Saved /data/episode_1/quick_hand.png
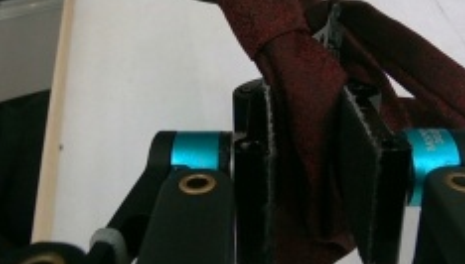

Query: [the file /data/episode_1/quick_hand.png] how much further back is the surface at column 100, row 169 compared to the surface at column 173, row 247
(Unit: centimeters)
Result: 20 centimeters
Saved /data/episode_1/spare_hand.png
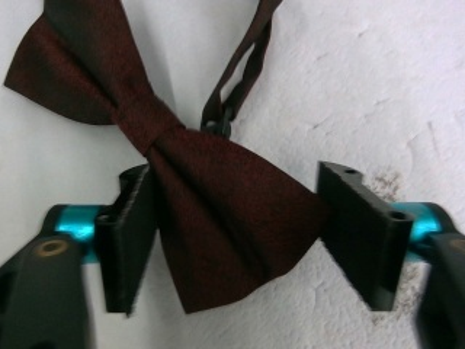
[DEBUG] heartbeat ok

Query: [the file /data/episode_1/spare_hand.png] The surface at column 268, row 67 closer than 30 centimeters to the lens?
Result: Yep
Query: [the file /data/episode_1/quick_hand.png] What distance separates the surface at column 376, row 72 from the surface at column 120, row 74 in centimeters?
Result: 23 centimeters
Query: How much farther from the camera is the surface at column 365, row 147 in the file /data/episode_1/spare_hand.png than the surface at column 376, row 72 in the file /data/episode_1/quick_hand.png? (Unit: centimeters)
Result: 2 centimeters
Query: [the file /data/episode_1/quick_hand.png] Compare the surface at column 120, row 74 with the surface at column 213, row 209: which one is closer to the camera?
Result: The surface at column 213, row 209
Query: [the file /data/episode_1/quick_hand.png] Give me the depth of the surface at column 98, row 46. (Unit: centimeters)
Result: 32 centimeters
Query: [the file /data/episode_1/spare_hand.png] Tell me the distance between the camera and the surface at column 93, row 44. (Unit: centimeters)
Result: 9 centimeters
